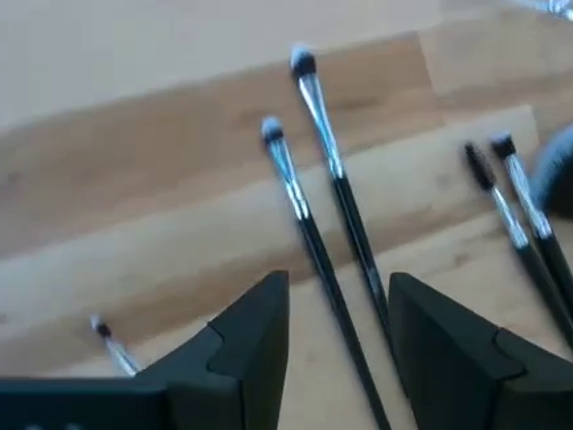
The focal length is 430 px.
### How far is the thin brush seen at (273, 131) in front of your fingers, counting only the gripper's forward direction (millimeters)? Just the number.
76

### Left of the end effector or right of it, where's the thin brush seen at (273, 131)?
left

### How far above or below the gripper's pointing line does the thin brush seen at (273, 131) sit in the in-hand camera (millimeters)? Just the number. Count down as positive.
-30

